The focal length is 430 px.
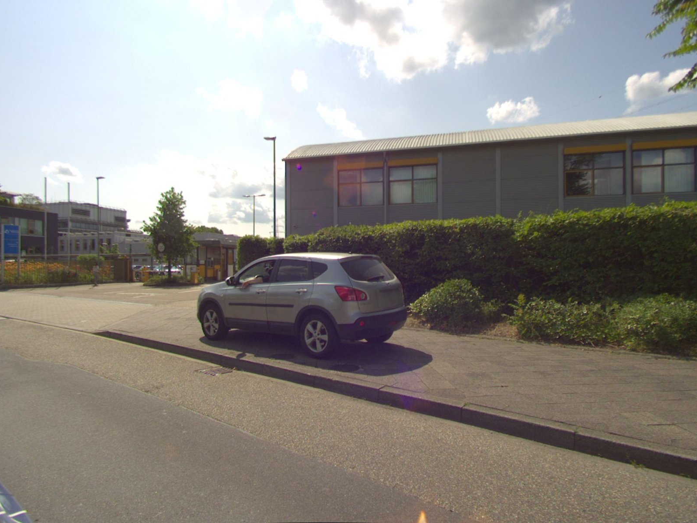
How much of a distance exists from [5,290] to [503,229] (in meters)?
31.2

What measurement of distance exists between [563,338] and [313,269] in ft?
14.7

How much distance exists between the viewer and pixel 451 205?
22.1m

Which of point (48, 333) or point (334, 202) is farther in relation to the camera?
point (334, 202)

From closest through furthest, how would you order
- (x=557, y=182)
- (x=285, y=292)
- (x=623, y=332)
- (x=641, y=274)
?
(x=285, y=292) < (x=623, y=332) < (x=641, y=274) < (x=557, y=182)

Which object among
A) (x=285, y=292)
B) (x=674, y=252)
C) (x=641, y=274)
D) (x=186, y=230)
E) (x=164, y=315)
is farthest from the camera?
(x=186, y=230)

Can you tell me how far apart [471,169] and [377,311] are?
17164 millimetres

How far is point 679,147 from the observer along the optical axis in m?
20.1

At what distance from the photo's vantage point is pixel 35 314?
45.6ft

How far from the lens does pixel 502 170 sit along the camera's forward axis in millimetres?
21539

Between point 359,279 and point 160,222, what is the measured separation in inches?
1119

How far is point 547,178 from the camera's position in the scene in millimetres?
21065

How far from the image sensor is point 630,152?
20296 millimetres

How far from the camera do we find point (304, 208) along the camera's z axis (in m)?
23.9

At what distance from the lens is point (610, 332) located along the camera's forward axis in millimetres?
7388

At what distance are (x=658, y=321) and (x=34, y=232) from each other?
241 feet

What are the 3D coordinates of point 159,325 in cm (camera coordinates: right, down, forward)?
(-453, 149, 1021)

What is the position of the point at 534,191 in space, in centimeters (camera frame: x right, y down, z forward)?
(882, -322, 2115)

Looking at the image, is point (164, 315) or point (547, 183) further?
point (547, 183)

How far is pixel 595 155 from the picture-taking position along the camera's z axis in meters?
21.2

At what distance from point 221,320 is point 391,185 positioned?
54.8 ft

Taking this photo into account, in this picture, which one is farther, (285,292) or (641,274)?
(641,274)

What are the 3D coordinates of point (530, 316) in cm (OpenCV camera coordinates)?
(336, 99, 824)
